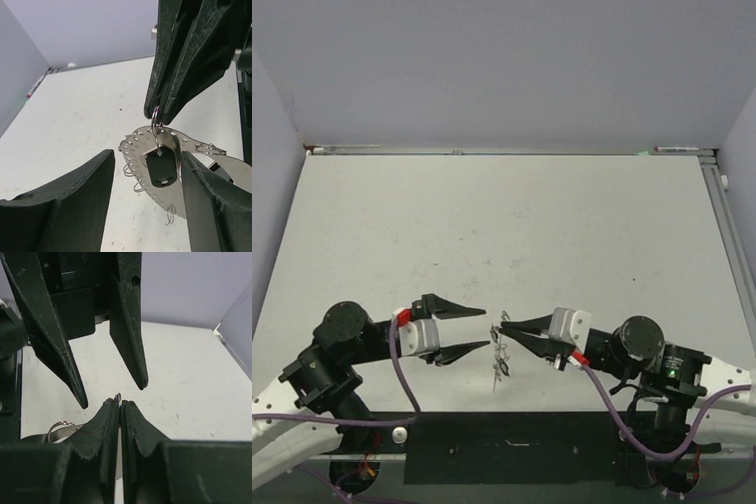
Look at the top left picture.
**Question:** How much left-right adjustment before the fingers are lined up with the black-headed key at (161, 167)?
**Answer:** Right by 1.0 centimeters

